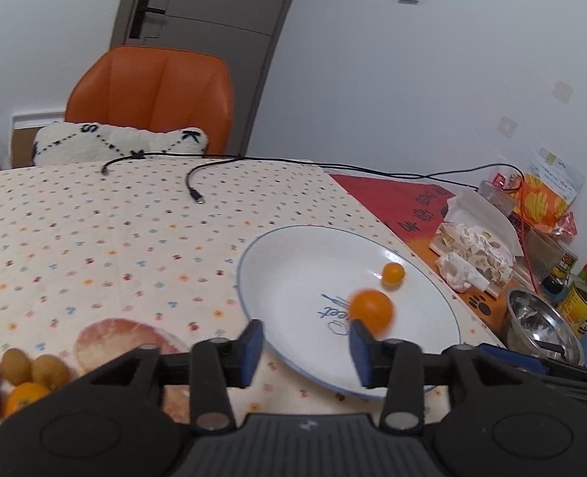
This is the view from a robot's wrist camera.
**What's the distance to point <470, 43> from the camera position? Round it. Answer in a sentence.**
Seen from the camera, point <470, 43> lies at a depth of 72 centimeters.

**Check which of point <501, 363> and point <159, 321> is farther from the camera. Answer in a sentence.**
Of point <501, 363> and point <159, 321>, the camera is farther from point <159, 321>.

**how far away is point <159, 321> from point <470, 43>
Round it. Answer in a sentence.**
The real-world distance between point <470, 43> and point <159, 321> is approximately 102 centimeters.

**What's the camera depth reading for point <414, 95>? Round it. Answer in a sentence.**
From where the picture was taken, point <414, 95> is about 92 centimeters away.

